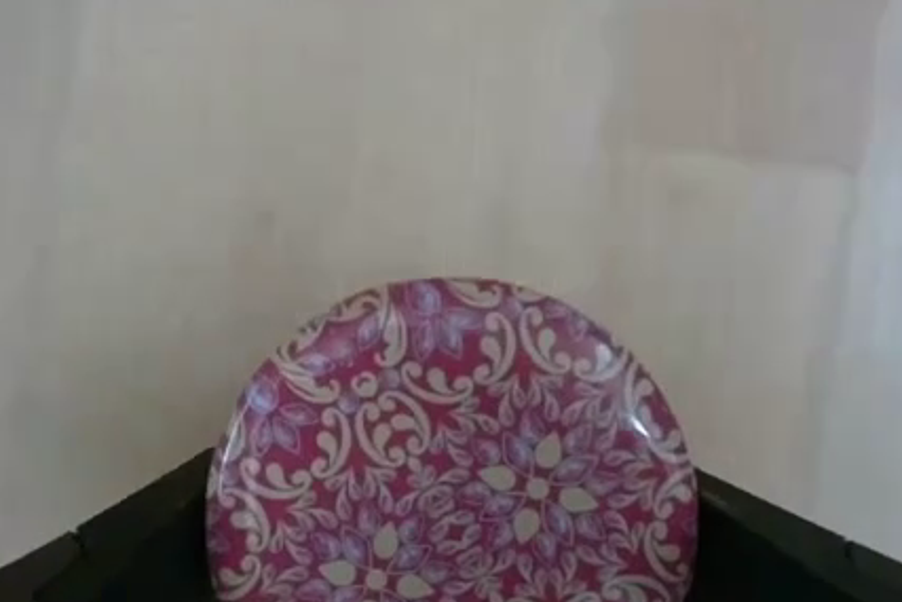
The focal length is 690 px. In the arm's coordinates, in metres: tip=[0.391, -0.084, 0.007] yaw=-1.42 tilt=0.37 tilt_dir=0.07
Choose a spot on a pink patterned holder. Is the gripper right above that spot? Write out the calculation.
Pink patterned holder: at (453, 501)
Where the gripper would land: (432, 482)
Error right in the image: about -0.001 m
Error up in the image: about 0.001 m
Image right, in the arm's axes = (cos(yaw), sin(yaw)) = (cos(-1.42), sin(-1.42)) = (0.150, -0.989)
Image up, in the arm's axes = (-sin(yaw), cos(yaw)) = (0.989, 0.150)
Move = error right * image right + error up * image up = -0.001 * (0.150, -0.989) + 0.001 * (0.989, 0.150) = (0.001, 0.001) m
New position = tip + move = (0.391, -0.084) + (0.001, 0.001) = (0.392, -0.083) m
Length of the move = sqrt(0.001^2 + 0.001^2) = 0.001 m
Lined up (within 0.02 m)? 0.001 < 0.02, so yes
